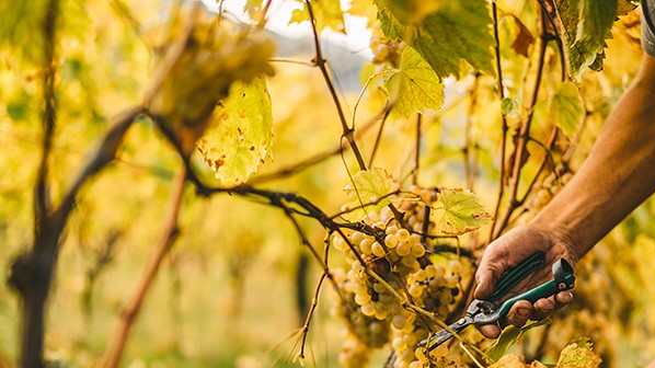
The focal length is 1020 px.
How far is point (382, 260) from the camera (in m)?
1.077
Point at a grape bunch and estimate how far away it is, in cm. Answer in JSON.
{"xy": [394, 305], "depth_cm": 108.2}
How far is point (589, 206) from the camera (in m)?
1.187
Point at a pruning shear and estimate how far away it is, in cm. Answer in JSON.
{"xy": [502, 288], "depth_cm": 109.4}
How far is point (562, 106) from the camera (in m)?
1.245
